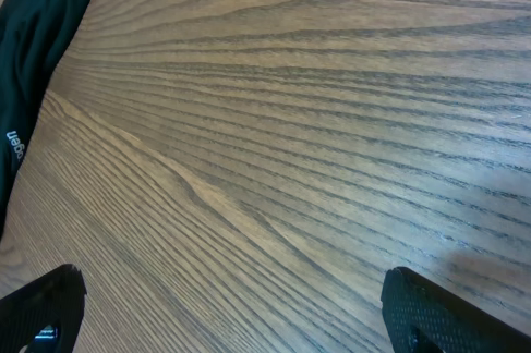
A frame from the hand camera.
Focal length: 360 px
(1) How far ahead along the tool axis is the black garment at (40, 14) from the TCP?
[A] 32.8 cm
[B] 56.1 cm
Solution: [A]
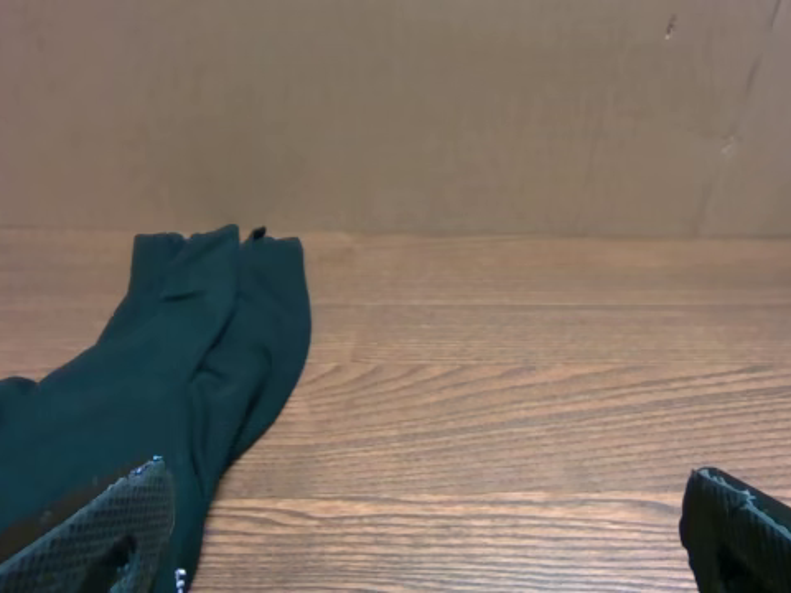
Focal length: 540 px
(2) How far ahead along the tool axis is the garment at (172, 394) from the TCP?
[A] 43.5 cm
[B] 20.1 cm
[C] 203.6 cm
[D] 94.2 cm
Solution: [B]
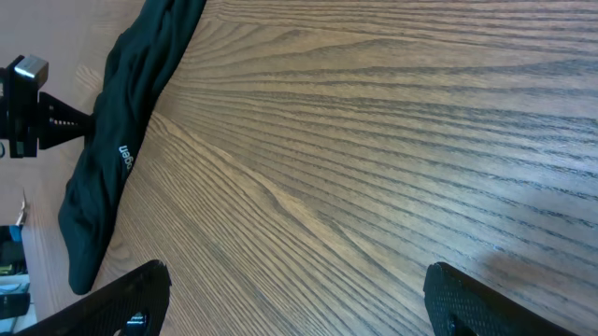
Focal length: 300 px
(3) How far ahead along the tool axis is the black garment at (146, 54) from the TCP?
[A] 19.8 cm
[B] 33.1 cm
Solution: [B]
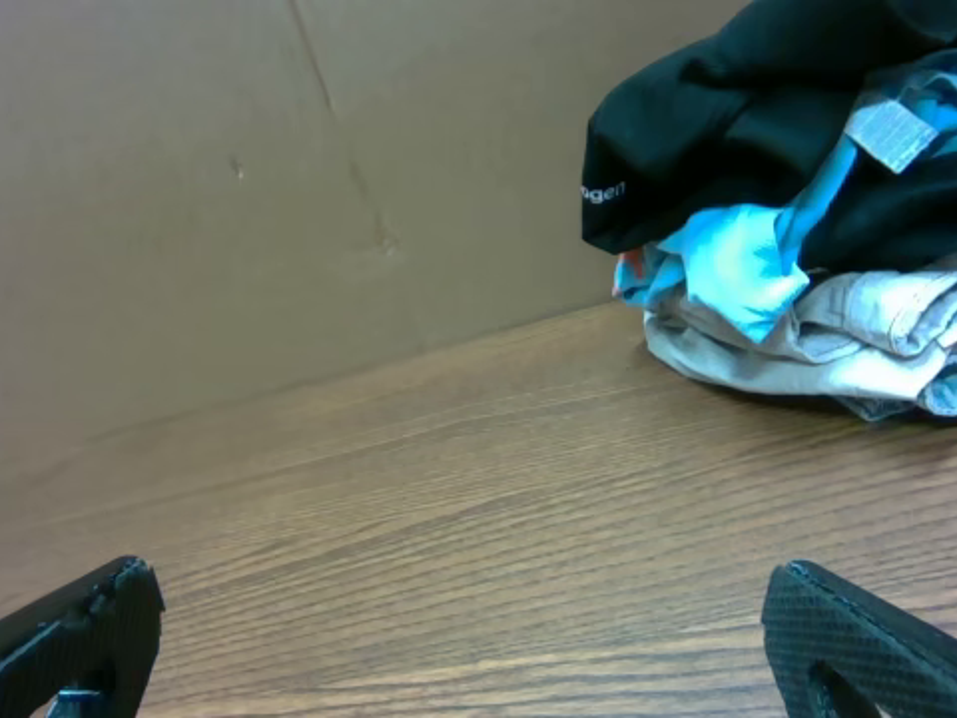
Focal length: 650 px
(4) How far ahead along the tool axis is the black garment at (712, 132) from the TCP?
[A] 10.9 cm
[B] 30.3 cm
[C] 18.2 cm
Solution: [B]
